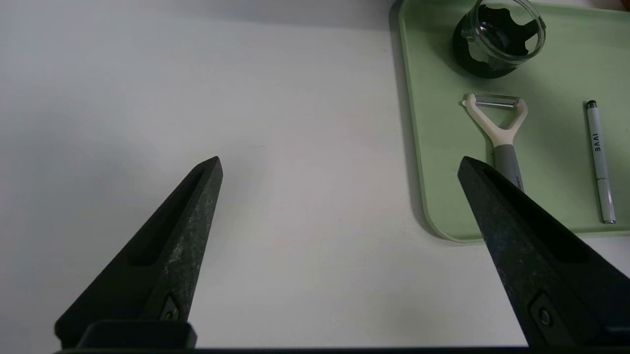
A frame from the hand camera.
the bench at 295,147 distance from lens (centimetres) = 28.8
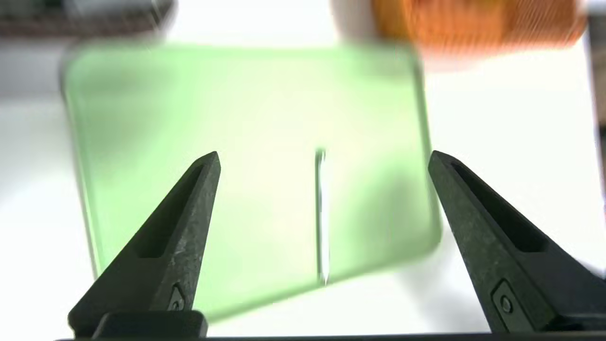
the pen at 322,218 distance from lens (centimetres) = 33.8
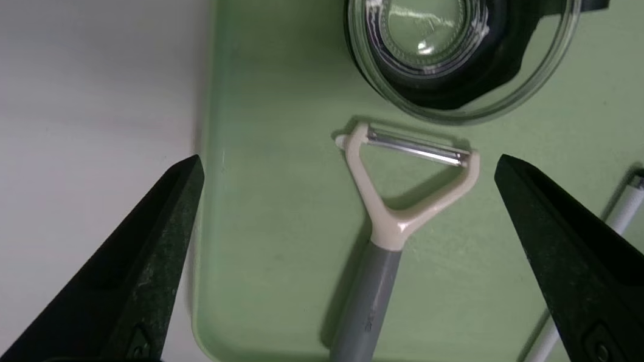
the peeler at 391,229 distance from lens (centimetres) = 19.6
